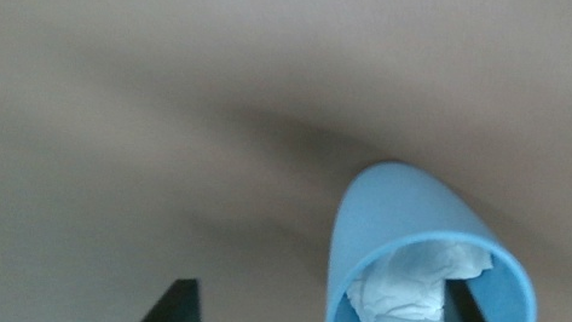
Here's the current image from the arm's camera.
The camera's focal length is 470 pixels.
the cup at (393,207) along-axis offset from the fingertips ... 1.5 in.
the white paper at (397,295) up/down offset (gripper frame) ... 0.9 in down.
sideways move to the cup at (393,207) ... 1.1 in to the right.
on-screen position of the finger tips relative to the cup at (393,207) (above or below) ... Below.
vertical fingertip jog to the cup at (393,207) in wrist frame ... 0.8 in up.
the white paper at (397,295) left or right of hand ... Right.
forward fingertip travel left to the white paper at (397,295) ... 1.9 in.
